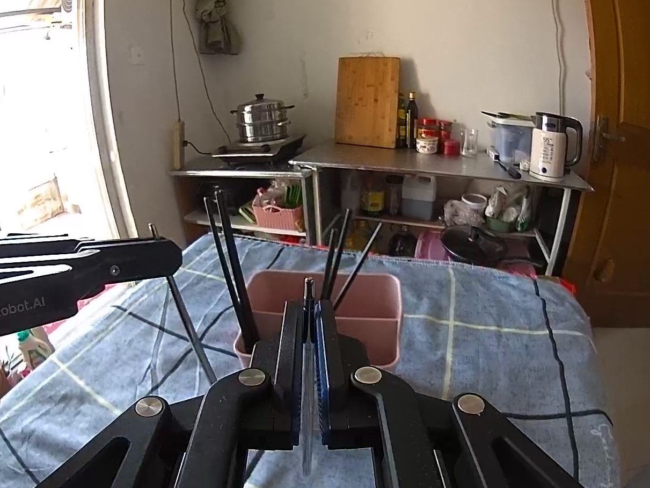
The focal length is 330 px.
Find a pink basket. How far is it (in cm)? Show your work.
Pixel: (272, 217)
Edge pixels: (255, 217), (303, 219)
Size in pixels = √((303 - 255)² + (219 - 217)²) = 48 px
Physical size ≈ 21.7 cm
Depth = focal length · physical size / size in pixels = 330 · 21.7 / 48 = 149.2 cm
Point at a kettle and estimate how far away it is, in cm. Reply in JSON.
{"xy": [549, 164], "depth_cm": 91.0}
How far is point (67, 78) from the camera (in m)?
2.252
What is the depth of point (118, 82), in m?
1.152
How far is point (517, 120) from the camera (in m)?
1.069
